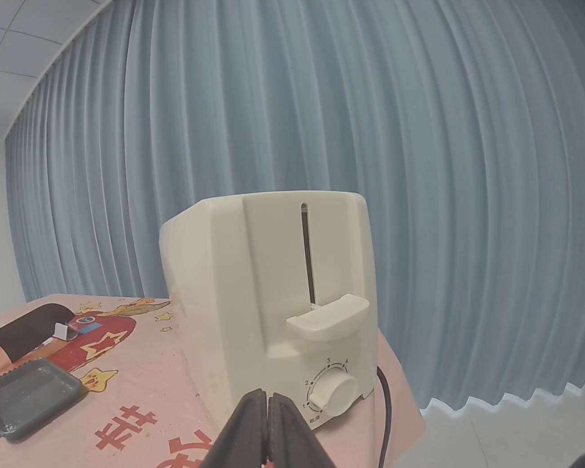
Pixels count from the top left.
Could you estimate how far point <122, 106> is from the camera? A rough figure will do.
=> 109 centimeters.
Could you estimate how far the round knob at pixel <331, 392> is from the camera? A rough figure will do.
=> 12 centimeters.
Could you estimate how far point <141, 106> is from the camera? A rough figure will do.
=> 108 centimeters.
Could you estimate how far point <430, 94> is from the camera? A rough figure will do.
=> 79 centimeters.
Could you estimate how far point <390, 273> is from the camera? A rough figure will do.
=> 87 centimeters.
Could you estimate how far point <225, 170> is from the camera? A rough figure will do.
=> 98 centimeters.
